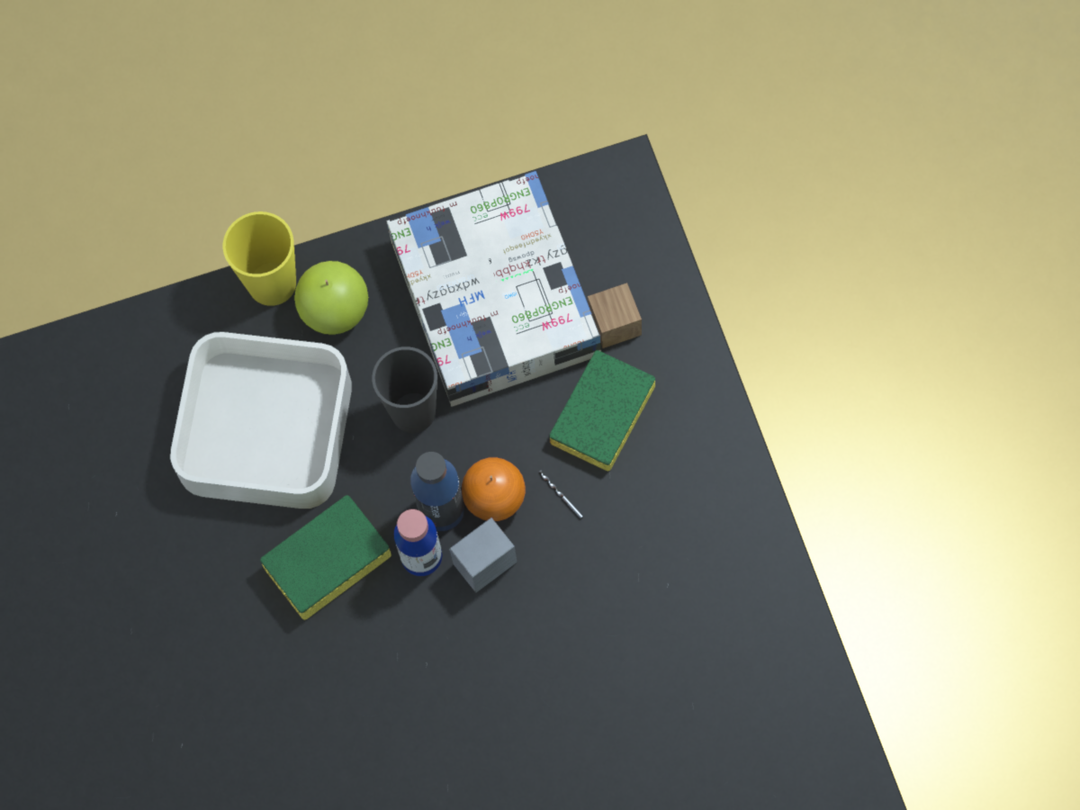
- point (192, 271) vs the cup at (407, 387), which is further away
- point (192, 271)
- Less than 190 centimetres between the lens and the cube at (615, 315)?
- no
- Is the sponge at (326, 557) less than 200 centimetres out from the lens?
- no
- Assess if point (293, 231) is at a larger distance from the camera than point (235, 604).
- yes
